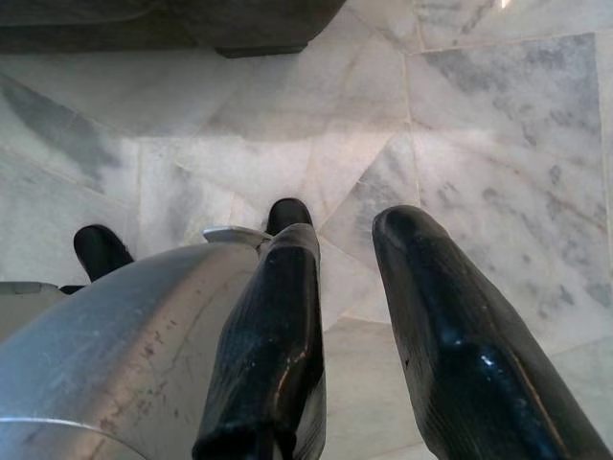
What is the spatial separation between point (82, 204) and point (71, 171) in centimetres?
5.6

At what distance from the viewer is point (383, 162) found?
2.070ft

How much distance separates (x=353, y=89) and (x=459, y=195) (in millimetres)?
247

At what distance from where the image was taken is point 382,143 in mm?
628

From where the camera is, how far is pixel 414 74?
0.62 m

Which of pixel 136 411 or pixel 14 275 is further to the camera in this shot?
pixel 14 275

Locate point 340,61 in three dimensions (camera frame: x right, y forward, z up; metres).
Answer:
(0.061, 0.615, 0.260)

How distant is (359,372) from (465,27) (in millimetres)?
596

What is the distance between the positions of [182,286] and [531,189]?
66.1 cm

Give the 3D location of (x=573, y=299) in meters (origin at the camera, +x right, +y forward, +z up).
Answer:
(0.471, 0.660, -0.131)

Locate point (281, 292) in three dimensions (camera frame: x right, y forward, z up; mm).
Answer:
(-4, 64, -11)

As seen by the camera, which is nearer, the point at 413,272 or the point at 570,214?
the point at 413,272

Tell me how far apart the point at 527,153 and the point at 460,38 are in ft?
0.72

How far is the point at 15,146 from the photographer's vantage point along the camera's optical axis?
61.6 centimetres

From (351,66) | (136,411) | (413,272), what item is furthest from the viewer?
(351,66)

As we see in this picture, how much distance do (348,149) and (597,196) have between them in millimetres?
435

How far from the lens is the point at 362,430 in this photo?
0.66 meters

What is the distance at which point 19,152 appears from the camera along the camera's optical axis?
61.7cm

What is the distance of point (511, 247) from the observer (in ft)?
2.13

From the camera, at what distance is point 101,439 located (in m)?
0.10

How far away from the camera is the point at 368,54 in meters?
0.61

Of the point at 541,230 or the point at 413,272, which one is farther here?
the point at 541,230

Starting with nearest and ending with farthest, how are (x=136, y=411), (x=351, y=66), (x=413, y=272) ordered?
(x=413, y=272) → (x=136, y=411) → (x=351, y=66)
